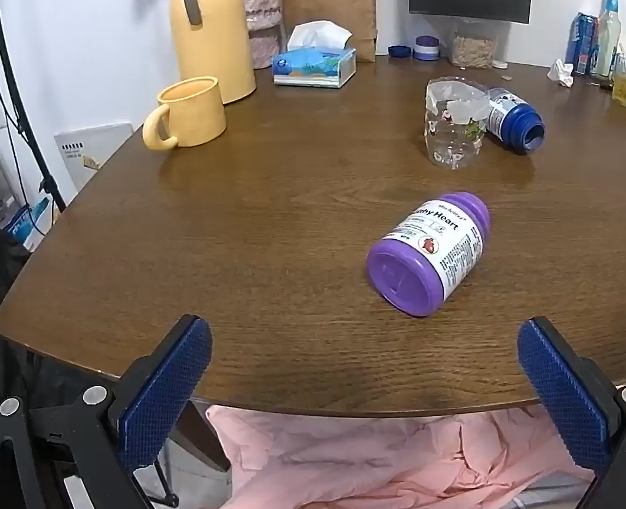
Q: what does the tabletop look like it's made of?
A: it looks like wood, with a dark brown grain.
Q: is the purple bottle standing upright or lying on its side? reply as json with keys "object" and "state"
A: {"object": "purple bottle", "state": "lying on its side"}
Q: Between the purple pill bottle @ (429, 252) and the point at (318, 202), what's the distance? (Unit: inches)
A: 6.6
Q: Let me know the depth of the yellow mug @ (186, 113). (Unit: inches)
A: 17.9
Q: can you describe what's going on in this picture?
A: a dark brown table holds a purple bottle near the middle, with a clear glass and a blue bottle behind it. a yellow mug, a tall yellow container and a tissue box sit towards the back left. two dark gripper fingers with blue pads reach in from the bottom, and some pink fabric shows below the table edge.
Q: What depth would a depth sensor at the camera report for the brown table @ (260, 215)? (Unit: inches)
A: 14.4
